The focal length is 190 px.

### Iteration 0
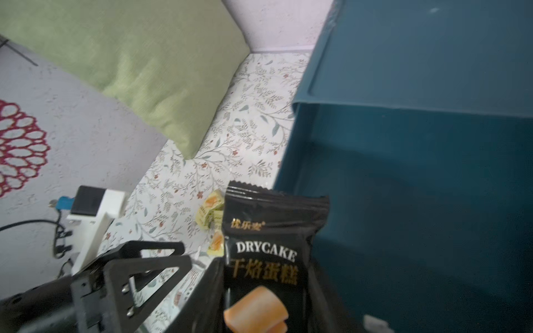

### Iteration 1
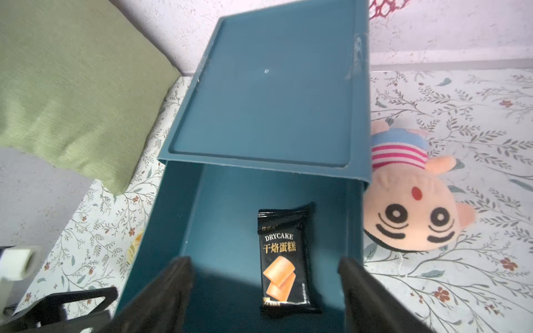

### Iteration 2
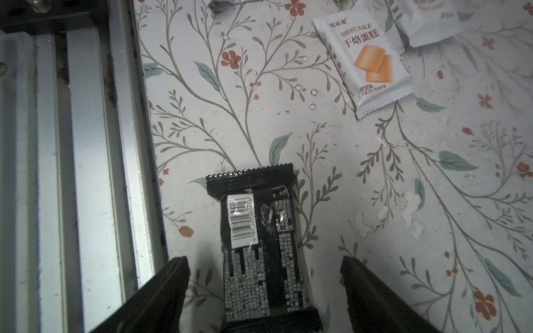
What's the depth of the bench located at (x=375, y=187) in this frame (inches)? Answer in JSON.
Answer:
{"value_in": 5.3}
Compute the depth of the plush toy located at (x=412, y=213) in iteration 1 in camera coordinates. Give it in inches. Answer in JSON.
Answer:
{"value_in": 8.6}
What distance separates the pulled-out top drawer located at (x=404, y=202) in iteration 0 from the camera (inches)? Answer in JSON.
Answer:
{"value_in": 6.4}
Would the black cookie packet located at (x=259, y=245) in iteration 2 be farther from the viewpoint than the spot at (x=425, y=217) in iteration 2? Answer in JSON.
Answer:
{"value": false}
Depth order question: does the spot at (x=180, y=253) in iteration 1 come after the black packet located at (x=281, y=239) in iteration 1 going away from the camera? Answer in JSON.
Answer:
{"value": true}
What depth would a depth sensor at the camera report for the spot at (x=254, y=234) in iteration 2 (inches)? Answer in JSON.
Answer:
{"value_in": 4.3}
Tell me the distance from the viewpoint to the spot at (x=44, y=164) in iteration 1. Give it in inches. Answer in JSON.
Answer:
{"value_in": 20.1}
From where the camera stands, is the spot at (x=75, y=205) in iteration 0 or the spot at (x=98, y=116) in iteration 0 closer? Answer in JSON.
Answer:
{"value": "spot at (x=75, y=205) in iteration 0"}
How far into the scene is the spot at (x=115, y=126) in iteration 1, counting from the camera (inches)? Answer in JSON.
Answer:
{"value_in": 17.4}
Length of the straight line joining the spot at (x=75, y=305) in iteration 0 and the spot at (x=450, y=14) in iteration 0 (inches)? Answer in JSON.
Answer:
{"value_in": 16.3}
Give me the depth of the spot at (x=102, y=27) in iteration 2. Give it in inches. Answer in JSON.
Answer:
{"value_in": 5.7}
